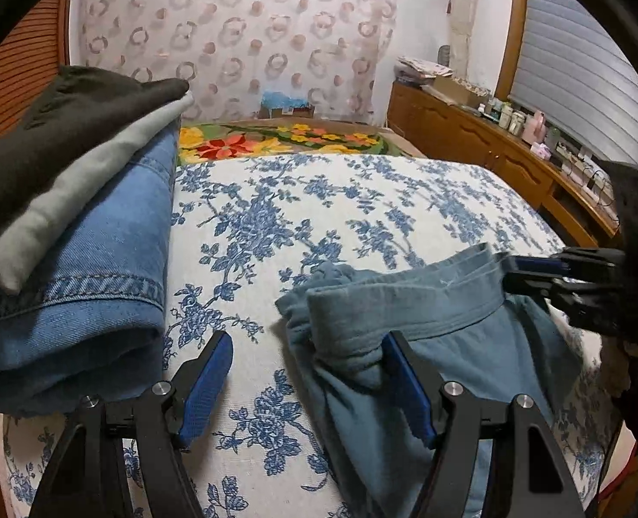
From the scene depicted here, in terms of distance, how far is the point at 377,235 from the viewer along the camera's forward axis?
0.724 feet

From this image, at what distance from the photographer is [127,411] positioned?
0.058 metres

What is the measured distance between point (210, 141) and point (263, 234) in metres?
0.901

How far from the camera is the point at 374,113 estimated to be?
1.915m

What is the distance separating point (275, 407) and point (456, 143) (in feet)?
5.680

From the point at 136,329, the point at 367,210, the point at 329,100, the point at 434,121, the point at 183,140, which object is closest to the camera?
the point at 136,329

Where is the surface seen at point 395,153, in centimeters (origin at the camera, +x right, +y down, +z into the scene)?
(33.9, -46.9, 108.3)

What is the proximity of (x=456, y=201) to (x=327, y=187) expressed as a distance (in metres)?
0.163

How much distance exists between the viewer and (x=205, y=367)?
0.278ft

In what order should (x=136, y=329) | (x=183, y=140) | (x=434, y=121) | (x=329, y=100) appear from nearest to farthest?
(x=136, y=329), (x=183, y=140), (x=434, y=121), (x=329, y=100)

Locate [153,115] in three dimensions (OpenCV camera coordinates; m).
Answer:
(-0.104, -0.094, 0.129)

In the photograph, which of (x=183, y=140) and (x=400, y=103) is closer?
(x=183, y=140)

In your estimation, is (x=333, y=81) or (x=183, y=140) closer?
(x=183, y=140)

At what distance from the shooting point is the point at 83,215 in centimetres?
8.0

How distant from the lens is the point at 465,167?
38.9 cm

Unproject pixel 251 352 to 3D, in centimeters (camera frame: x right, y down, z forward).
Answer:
(-3.7, 5.1, 13.7)

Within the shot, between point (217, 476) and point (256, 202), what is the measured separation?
0.690ft

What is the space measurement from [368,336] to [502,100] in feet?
6.781

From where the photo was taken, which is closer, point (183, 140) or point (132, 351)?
point (132, 351)

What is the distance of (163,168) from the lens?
139mm

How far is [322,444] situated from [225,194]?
0.216 m

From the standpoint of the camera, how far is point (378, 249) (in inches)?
8.22

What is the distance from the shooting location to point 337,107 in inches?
70.26
